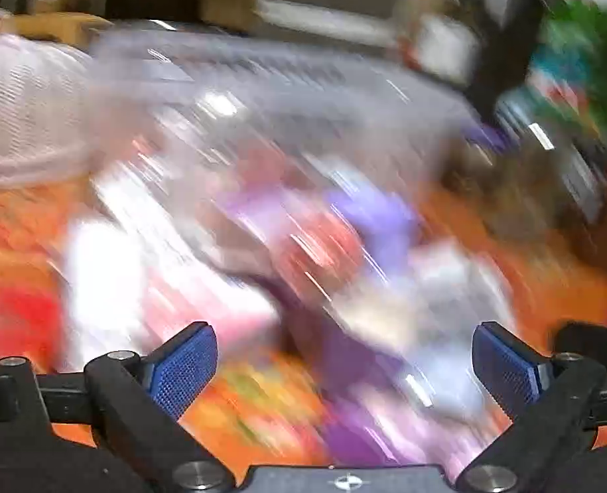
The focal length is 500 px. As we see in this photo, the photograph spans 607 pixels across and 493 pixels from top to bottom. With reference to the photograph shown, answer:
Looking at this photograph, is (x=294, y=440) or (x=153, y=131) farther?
(x=153, y=131)

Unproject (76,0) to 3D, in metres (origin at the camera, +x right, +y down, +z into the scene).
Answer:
(-0.957, -0.982, 1.690)

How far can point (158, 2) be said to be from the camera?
125.4cm

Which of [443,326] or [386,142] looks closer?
[443,326]

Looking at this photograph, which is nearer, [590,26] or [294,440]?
[294,440]

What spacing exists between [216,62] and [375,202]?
0.246 metres

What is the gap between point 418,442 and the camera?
0.589ft

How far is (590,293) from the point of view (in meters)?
0.399

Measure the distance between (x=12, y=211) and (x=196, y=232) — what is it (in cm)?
18.9

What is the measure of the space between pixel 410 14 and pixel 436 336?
617 millimetres

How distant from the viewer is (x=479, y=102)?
0.602m

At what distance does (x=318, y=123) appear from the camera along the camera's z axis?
12.48 inches

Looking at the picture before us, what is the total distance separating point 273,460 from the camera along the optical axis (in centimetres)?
20.6

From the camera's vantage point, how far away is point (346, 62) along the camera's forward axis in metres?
0.475

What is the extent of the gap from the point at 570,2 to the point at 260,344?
1.152 m

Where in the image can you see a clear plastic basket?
(278, 91)

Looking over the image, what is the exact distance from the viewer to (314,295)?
0.782 ft

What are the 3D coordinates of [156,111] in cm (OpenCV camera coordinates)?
(-9.1, -8.1, 28.7)
